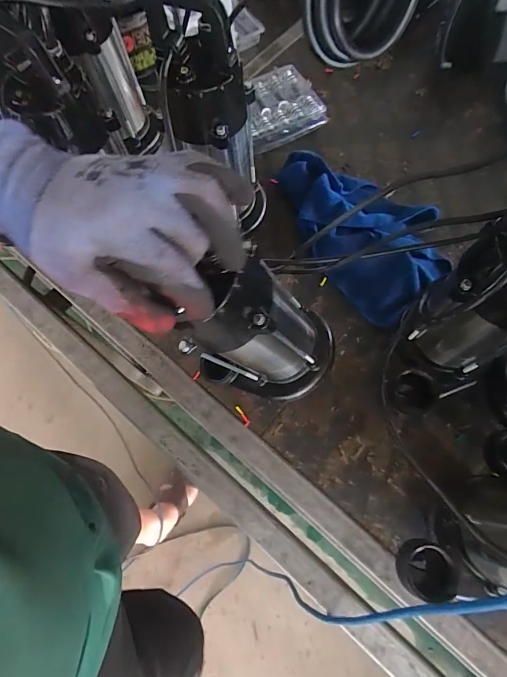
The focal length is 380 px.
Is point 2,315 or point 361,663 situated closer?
point 361,663

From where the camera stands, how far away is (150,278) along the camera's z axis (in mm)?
224

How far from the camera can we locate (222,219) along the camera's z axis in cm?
23.8

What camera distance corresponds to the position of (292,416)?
1.701ft

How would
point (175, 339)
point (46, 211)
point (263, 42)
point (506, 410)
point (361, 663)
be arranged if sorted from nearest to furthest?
point (46, 211), point (506, 410), point (175, 339), point (263, 42), point (361, 663)

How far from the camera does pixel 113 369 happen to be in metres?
0.55

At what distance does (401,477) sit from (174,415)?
1.017 feet

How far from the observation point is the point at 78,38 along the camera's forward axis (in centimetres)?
46.6

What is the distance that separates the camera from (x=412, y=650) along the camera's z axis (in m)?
0.43

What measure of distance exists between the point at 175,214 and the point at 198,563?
1253 millimetres

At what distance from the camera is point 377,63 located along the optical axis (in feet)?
2.35

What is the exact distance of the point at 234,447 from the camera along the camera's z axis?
505 mm

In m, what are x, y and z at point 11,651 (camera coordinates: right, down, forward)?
(-0.134, 0.173, 0.210)

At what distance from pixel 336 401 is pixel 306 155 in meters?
0.39

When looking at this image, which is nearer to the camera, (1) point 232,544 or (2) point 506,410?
(2) point 506,410

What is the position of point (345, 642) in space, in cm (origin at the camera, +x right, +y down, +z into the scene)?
(24.9, 81.9, 102.6)

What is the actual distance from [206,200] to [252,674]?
1.32 meters

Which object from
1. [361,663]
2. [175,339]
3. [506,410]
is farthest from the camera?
[361,663]

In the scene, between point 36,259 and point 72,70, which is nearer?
point 36,259

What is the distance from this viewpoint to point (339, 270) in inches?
22.75

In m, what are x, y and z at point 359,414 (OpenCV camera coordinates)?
(0.145, 0.104, 0.518)

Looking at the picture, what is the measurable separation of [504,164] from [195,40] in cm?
46.3

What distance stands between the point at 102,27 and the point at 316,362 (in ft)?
1.62
